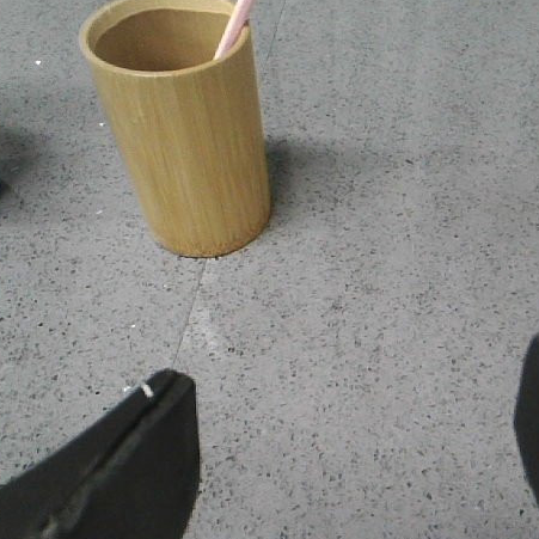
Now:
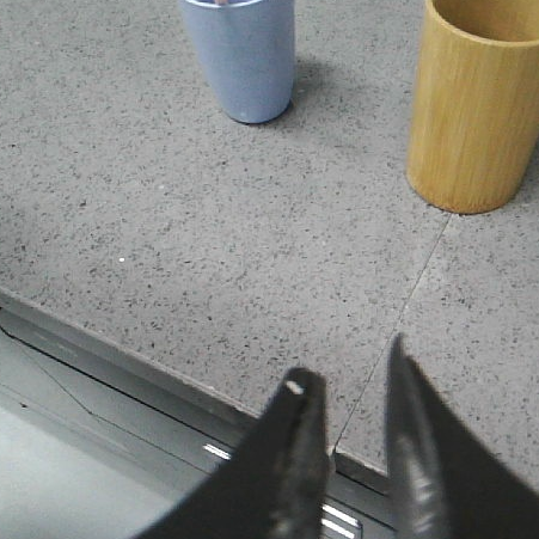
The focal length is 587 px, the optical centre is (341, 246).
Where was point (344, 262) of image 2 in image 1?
[91, 348]
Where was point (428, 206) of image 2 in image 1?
[179, 257]
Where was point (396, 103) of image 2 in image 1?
hidden
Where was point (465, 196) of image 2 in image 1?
[211, 238]
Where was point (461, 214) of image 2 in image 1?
[217, 256]
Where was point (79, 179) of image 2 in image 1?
out of view
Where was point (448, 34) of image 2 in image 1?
[110, 74]
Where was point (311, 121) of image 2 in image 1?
[30, 199]
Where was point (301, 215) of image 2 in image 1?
[32, 309]
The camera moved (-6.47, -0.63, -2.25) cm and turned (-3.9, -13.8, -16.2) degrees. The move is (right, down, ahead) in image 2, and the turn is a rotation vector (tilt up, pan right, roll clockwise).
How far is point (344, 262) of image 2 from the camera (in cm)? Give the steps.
Same point in image 1: (91, 348)
Lens distortion: small
With the camera's turn undone = (91, 348) rotated by (3.9, 13.8, 16.2) degrees = (233, 253)
Disparity in x = 233 - 344 = -111 px
Pixels from centre = 233 - 341 = -108 px
Depth = (focal length * move right - pixels from centre * move ahead) / disparity = (587 * (-6.47) - (-108) * (-2.25)) / (-111) = (-3797.89 - 243) / (-111) = -4040.89 / (-111) = 36.4 cm
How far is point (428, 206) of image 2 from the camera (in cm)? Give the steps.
Same point in image 1: (179, 257)
Lens distortion: small
With the camera's turn undone = (179, 257) rotated by (3.9, 13.8, 16.2) degrees = (331, 193)
Disparity in x = 331 - 428 = -97 px
Pixels from centre = 331 - 341 = -10 px
Depth = (focal length * move right - pixels from centre * move ahead) / disparity = (587 * (-6.47) - (-10) * (-2.25)) / (-97) = (-3797.89 - 22.5) / (-97) = -3820.39 / (-97) = 39.4 cm
